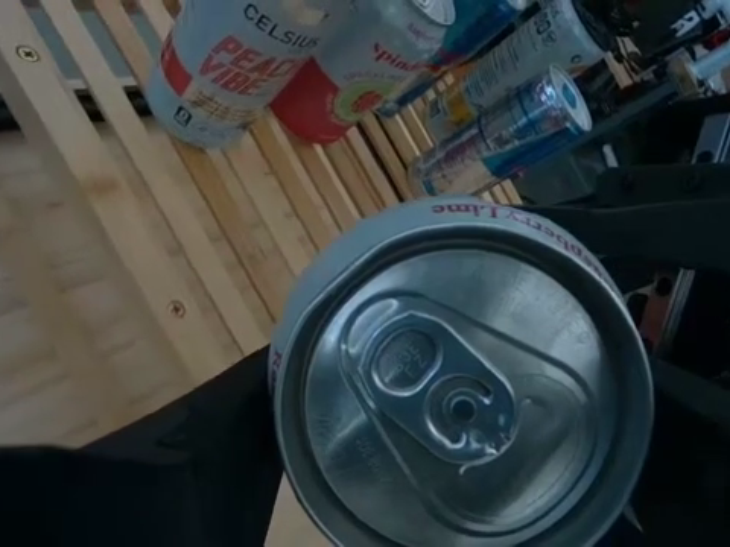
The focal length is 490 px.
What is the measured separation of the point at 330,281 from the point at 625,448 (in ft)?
0.174

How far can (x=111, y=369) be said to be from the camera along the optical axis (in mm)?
373

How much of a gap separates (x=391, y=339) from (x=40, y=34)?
27.8 centimetres

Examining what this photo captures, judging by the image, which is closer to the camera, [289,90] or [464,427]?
[464,427]

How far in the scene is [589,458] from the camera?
74 millimetres

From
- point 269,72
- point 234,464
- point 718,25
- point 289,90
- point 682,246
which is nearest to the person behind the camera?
point 234,464

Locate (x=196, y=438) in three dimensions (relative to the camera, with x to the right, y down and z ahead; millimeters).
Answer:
(-21, 21, 63)

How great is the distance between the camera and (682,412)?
0.070 metres

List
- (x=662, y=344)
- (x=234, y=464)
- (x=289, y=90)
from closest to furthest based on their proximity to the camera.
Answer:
(x=234, y=464)
(x=662, y=344)
(x=289, y=90)

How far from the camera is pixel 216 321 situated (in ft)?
0.848

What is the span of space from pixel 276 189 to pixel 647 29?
2.739 m

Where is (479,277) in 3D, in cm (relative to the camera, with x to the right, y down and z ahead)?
(1.8, 0.1, 7.6)

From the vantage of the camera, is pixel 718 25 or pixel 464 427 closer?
pixel 464 427

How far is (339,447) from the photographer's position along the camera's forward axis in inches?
3.11

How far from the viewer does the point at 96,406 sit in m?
0.359

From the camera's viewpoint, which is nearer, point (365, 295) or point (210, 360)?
point (365, 295)

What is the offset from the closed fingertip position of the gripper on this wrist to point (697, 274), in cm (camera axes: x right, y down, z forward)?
(8.0, -2.0, 3.0)

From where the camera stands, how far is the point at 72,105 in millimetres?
252

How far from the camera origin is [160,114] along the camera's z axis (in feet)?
0.880

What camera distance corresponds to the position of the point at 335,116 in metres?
0.317

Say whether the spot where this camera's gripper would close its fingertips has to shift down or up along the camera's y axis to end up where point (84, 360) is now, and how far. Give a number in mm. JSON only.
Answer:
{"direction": "down", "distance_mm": 42}

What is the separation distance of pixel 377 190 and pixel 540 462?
0.314 metres

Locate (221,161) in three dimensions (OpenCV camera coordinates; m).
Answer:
(-0.083, -0.065, 0.297)

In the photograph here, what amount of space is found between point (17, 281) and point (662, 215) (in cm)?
39.3

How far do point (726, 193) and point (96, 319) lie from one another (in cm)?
39.4

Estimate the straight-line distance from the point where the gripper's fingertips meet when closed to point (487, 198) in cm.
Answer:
38.9

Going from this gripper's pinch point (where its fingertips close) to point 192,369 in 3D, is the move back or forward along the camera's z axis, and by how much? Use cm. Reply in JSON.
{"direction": "forward", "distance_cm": 13.3}
